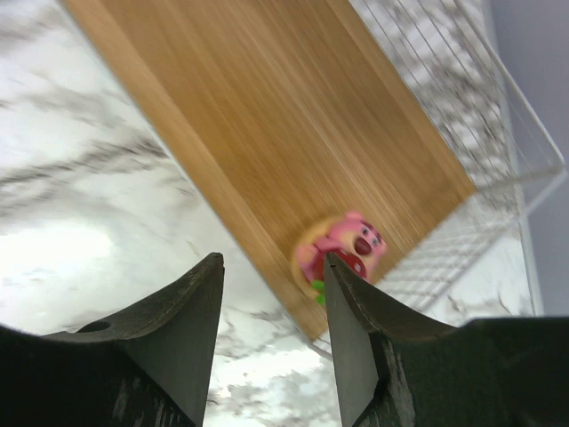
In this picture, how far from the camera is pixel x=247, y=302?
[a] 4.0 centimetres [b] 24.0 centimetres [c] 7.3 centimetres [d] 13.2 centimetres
[b] 24.0 centimetres
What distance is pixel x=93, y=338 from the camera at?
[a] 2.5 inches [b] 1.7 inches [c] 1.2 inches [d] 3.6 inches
[a] 2.5 inches
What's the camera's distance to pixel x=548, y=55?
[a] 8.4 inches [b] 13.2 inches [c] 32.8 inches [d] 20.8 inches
[b] 13.2 inches
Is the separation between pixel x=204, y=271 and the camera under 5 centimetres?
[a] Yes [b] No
[b] No
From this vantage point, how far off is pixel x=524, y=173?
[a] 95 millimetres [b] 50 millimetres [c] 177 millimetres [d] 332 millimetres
[d] 332 millimetres
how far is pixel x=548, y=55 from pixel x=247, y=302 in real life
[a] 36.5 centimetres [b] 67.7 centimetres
[a] 36.5 centimetres
